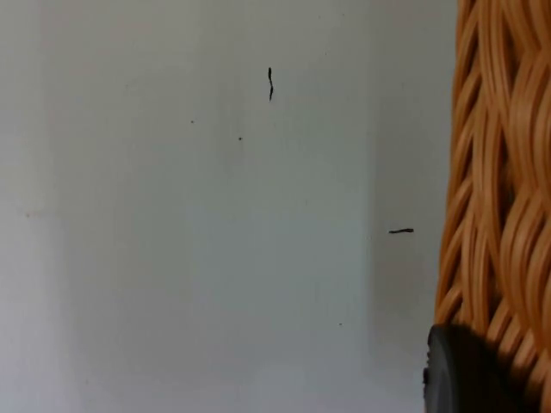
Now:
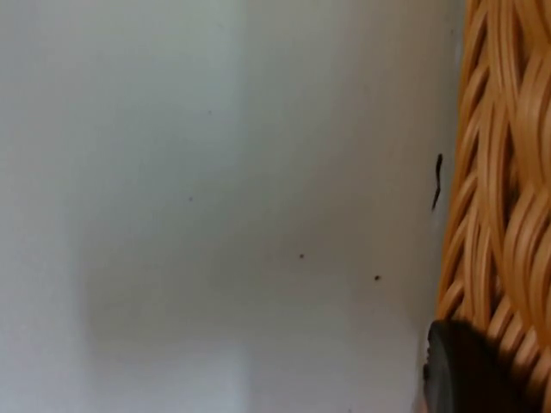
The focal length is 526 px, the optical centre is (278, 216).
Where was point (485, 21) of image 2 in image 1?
moved
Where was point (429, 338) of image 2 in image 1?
on the gripper
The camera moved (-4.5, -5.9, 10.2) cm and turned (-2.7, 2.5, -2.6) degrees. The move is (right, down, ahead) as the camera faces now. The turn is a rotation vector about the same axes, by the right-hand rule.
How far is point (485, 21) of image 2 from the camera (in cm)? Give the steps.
Match in image 1: it moved, so can't triangulate
Depth by eye ≈ 10.2 cm
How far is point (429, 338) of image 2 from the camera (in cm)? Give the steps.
Match in image 1: it moves with the camera, so can't triangulate
Depth by eye ≈ 12.9 cm
